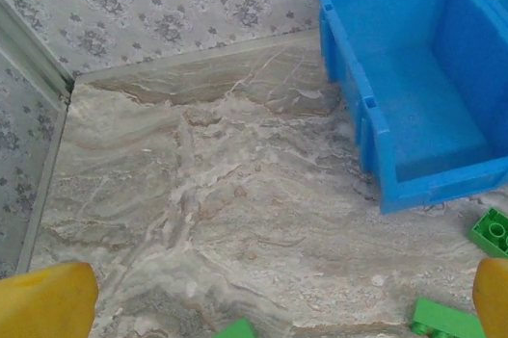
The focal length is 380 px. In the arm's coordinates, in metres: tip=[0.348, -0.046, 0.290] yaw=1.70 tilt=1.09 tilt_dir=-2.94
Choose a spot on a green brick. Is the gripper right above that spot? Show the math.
Green brick: pixel (447, 325)
Going straight down, the gripper lands: below the picture
Gap right in the picture ≈ 0.097 m
Gap up in the picture ≈ 0.032 m
Picture right, in the arm's axes = (cos(yaw), sin(yaw)) = (cos(1.70), sin(1.70)) = (-0.129, 0.992)
Picture up, in the arm's axes = (-sin(yaw), cos(yaw)) = (-0.992, -0.129)
Move = gap right × picture right + gap up × picture up = 0.097 × (-0.129, 0.992) + 0.032 × (-0.992, -0.129) = (-0.044, 0.092) m
Target = tip + move = (0.348, -0.046) + (-0.044, 0.092) = (0.304, 0.046) m
Distance to move = √((-0.044)² + 0.092²) = 0.102 m
Lined up (within 0.02 m)? 0.102 ≥ 0.02, so no
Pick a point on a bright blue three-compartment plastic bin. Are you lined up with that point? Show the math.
Bright blue three-compartment plastic bin: pixel (451, 55)
Going straight down, the gripper lands: below the picture
Gap right in the picture ≈ 0.169 m
Gap up in the picture ≈ 0.316 m
Picture right, in the arm's axes = (cos(yaw), sin(yaw)) = (cos(1.70), sin(1.70)) = (-0.129, 0.992)
Picture up, in the arm's axes = (-sin(yaw), cos(yaw)) = (-0.992, -0.129)
Move = gap right × picture right + gap up × picture up = 0.169 × (-0.129, 0.992) + 0.316 × (-0.992, -0.129) = (-0.335, 0.127) m
Target = tip + move = (0.348, -0.046) + (-0.335, 0.127) = (0.013, 0.081) m
Distance to move = √((-0.335)² + 0.127²) = 0.358 m
Lined up (within 0.02 m)? 0.358 ≥ 0.02, so no
